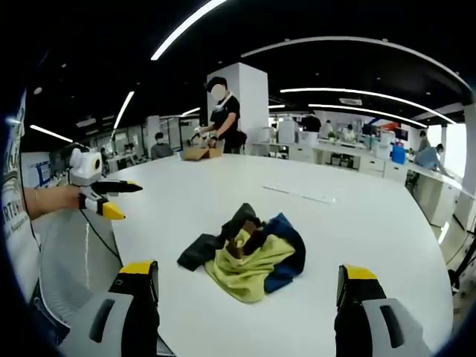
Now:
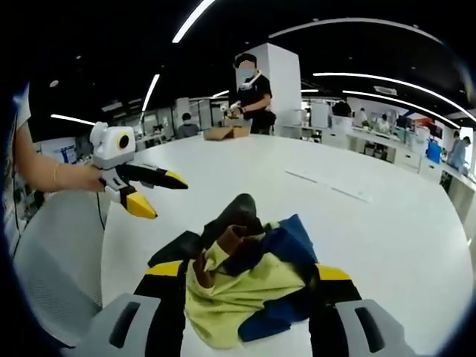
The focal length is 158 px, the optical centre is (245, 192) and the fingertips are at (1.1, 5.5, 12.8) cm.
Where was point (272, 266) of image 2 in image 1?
[274, 241]
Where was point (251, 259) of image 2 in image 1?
[259, 241]
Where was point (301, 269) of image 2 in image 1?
[291, 241]
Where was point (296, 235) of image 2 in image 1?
[285, 222]
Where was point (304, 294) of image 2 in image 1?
[296, 257]
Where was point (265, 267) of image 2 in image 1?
[270, 242]
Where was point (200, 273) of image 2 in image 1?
[234, 250]
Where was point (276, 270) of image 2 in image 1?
[277, 242]
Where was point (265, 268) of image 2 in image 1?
[270, 242]
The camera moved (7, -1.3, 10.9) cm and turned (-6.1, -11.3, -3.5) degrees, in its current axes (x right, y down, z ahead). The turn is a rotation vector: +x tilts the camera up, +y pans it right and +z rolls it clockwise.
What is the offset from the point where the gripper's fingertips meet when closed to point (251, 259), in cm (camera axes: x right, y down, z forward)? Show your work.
Same point in image 1: (259, 241)
Lens distortion: small
With the camera's turn undone = (259, 241) rotated by (6.1, 11.3, 3.5) degrees = (288, 226)
Disparity in x = 288 - 251 = 37 px
Pixels from centre = 288 - 245 = 43 px
Depth = (focal length · move right - pixels from centre · move ahead) / disparity = (158 · 7 - 43 · 10.9) / 37 = (1106 - 468.7) / 37 = 637.3 / 37 = 17.2 cm
Right of the camera ≈ 0.7 cm
Down from the camera ≈ 7.8 cm
Offset = (right, down, depth) - fingertips = (0.7, 7.8, 17.2) - (1.1, 5.5, 12.8) = (-0.4, 2.3, 4.4) cm
Between the fingers? no
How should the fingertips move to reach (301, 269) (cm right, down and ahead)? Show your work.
Same point in image 1: (291, 241)
Lens distortion: too large to triangulate
Depth ≈ 14.0 cm
Right of the camera ≈ 5.7 cm
Down from the camera ≈ 7.9 cm
Offset = (right, down, depth) - fingertips = (5.7, 7.9, 14.0) - (1.1, 5.5, 12.8) = (4.6, 2.4, 1.2) cm
Between the fingers? no
